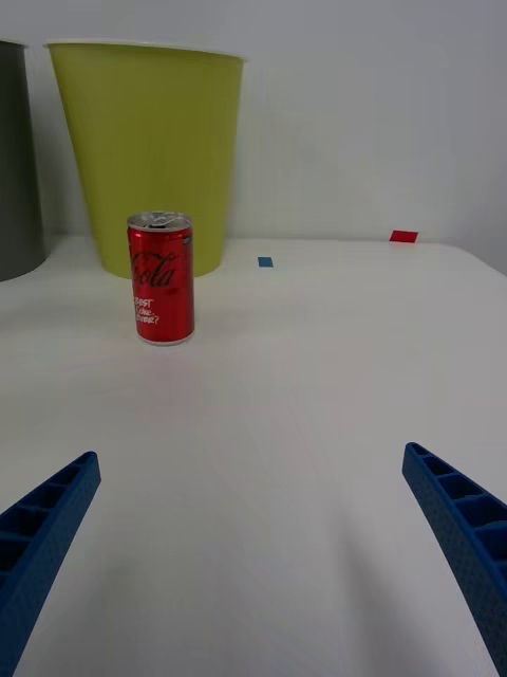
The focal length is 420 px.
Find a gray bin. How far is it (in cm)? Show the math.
Location: (16, 159)
Edge pixels: (23, 46), (23, 274)
Size in the image = 274 − 46 = 228 px
True size ≈ 23.3 cm
Distance from the camera = focal length × true size / size in the image = 420 × 23.3 / 228 = 42.9 cm
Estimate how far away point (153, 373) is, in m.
0.331
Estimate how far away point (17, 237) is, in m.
0.462
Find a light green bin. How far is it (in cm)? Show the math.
Location: (148, 148)
Edge pixels: (126, 277), (145, 46)
Size in the image = √((145 − 126)² + (277 − 46)²) = 232 px
True size ≈ 23.0 cm
Distance from the camera = focal length × true size / size in the image = 420 × 23.0 / 232 = 41.6 cm
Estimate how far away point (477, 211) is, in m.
0.662
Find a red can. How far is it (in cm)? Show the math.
Location: (161, 279)
Edge pixels: (159, 212), (161, 342)
Size in the image = √((161 − 159)² + (342 − 212)²) = 130 px
True size ≈ 10.9 cm
Distance from the camera = focal length × true size / size in the image = 420 × 10.9 / 130 = 35.2 cm
